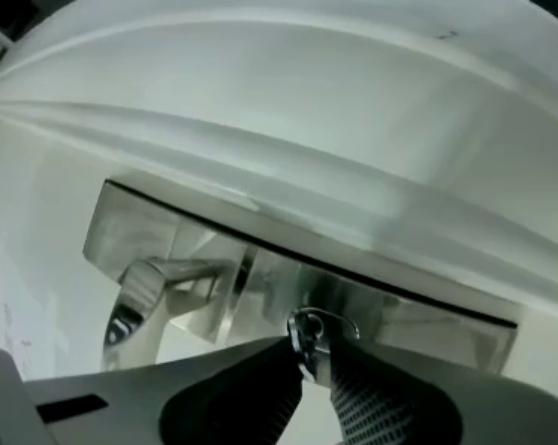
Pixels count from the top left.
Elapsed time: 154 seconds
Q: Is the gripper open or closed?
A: Nearly closed
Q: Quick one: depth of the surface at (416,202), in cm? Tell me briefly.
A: Approximately 8.9 centimetres.
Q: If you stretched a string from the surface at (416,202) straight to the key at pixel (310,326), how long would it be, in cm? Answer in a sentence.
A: It comes to 8.9 centimetres.
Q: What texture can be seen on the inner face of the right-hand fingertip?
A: It has a grid of small raised bumps or ridges.
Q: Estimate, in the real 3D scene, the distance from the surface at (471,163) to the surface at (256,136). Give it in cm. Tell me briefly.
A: About 10.5 centimetres apart.
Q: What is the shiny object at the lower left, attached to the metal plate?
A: A door handle
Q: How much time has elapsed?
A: The elapsed time is 154 seconds.
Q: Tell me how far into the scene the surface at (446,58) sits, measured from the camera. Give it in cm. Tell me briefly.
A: Roughly 7.6 centimetres.
